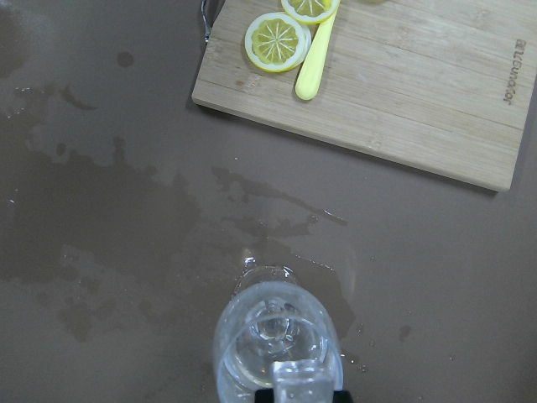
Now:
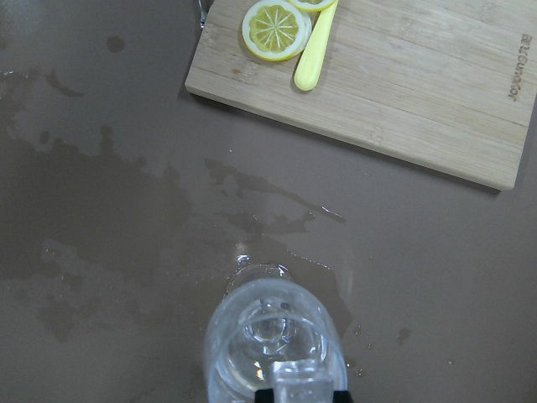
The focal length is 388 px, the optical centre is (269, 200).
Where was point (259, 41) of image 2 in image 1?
[261, 54]
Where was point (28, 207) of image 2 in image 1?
[46, 216]
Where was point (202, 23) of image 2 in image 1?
[207, 38]
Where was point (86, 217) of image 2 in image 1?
[100, 224]
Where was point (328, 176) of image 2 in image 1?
[330, 181]
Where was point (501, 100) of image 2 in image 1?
[496, 104]
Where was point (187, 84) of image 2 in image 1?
[194, 96]
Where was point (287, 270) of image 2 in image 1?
[292, 271]
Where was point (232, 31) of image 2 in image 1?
[235, 44]
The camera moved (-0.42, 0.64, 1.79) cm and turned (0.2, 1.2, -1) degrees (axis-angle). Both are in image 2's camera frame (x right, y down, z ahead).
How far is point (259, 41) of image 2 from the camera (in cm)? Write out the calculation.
Same point in image 1: (261, 54)
Lens distortion: small
With the camera's turn undone = (261, 54) rotated by (-0.2, -1.2, 1) degrees = (255, 55)
Parallax in y = 55 - 41 = 14 px
Pixels from centre = 55 - 200 = -145 px
Depth = (focal length * move down - pixels from centre * move ahead) / parallax = (388 * 0.64 - (-145) * 1.79) / 14 = (248.32 - (-259.55)) / 14 = 507.87 / 14 = 36.3 cm
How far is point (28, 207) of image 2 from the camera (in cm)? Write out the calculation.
Same point in image 1: (46, 216)
Lens distortion: small
With the camera's turn undone = (46, 216) rotated by (-0.2, -1.2, 1) degrees = (35, 214)
Parallax in x = 35 - 28 = 7 px, too small to triangulate
Depth by eye ~ 35.8 cm
